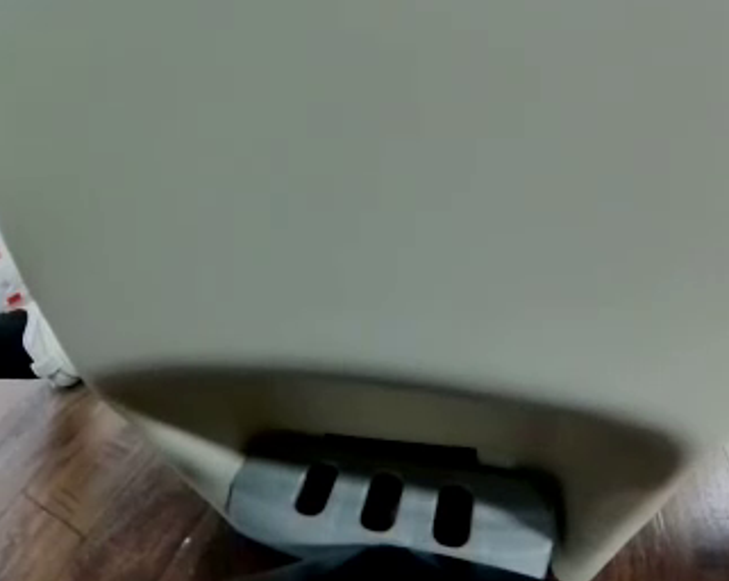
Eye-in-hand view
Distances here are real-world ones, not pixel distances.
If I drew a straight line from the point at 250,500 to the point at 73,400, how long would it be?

~28.7 centimetres

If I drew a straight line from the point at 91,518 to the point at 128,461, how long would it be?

~4.4 centimetres

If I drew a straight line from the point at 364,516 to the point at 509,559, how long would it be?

~5.0 centimetres

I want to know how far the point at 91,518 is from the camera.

The depth is 13.4 centimetres.

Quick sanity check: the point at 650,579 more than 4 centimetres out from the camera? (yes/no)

Yes.

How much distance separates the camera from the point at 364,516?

About 9.4 centimetres from the camera.

